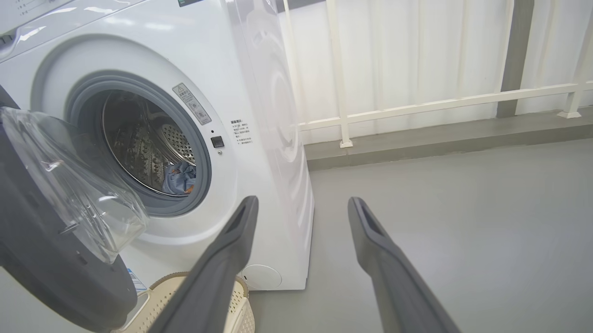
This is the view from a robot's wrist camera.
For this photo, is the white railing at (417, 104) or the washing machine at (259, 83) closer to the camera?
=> washing machine
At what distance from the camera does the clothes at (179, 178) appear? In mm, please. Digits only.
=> 626
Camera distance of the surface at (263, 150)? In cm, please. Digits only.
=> 41.7
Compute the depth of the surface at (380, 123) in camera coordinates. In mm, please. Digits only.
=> 1199
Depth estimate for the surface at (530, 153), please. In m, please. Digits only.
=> 0.865
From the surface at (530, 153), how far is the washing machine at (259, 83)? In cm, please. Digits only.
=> 110.6
